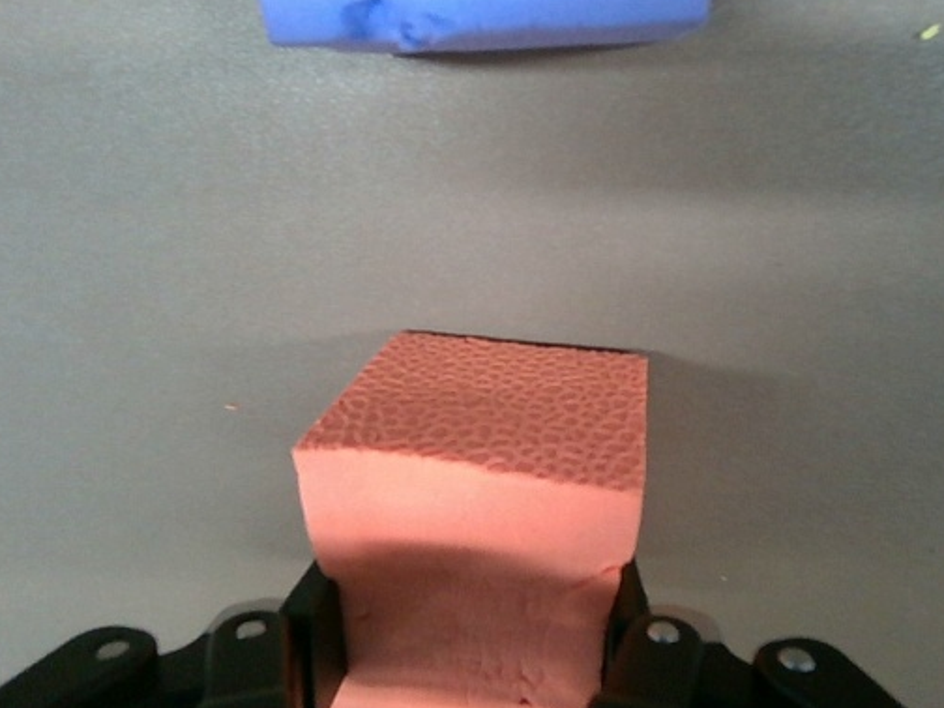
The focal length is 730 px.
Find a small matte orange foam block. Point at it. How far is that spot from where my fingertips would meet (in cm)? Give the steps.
Where the fingertips would meet: at (479, 595), depth ≈ 16.4 cm
Small matte orange foam block: at (471, 476), depth ≈ 11.8 cm
Forward = object depth − fingertip depth = 11.8 − 16.4 = -4.6 cm
Right of the fingertips ≈ 0.2 cm
Down from the fingertips ≈ -3.7 cm
Straight-line distance = √(forward² + right² + down²) = √((-4.6)² + 0.2² + (-3.7)²) = 5.9 cm
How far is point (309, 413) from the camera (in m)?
0.184
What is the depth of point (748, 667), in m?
0.113
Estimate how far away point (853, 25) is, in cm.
14.2
